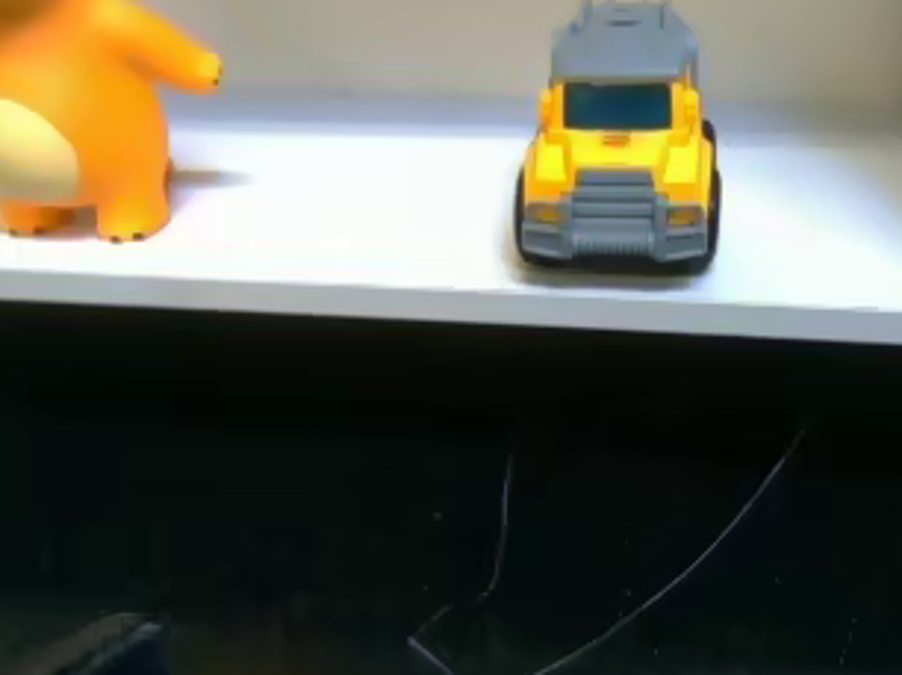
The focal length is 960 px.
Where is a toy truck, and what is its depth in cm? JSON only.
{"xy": [617, 184], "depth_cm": 27.4}
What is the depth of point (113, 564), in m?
0.329
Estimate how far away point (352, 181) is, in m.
0.379
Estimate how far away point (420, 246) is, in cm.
32.7
